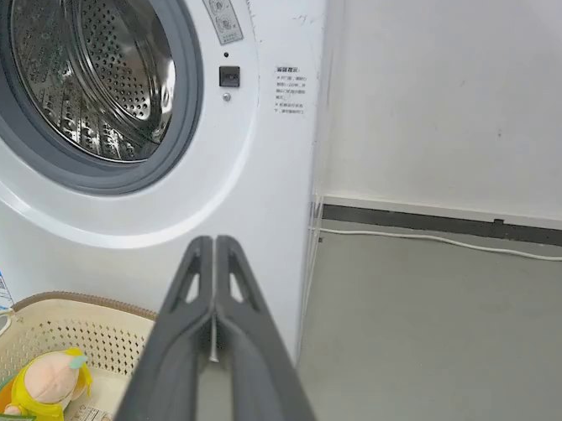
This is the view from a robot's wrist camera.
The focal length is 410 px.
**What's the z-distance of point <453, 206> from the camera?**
104.7 centimeters

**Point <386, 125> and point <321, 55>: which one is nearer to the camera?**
point <321, 55>

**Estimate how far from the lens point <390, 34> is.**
88.6 centimeters

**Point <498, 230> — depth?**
104.9 centimeters

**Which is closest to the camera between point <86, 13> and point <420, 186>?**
point <86, 13>

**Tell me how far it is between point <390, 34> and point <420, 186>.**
34.8 centimeters

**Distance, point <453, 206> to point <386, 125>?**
25.5 centimeters

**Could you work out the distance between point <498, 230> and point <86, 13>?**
101.8 centimeters

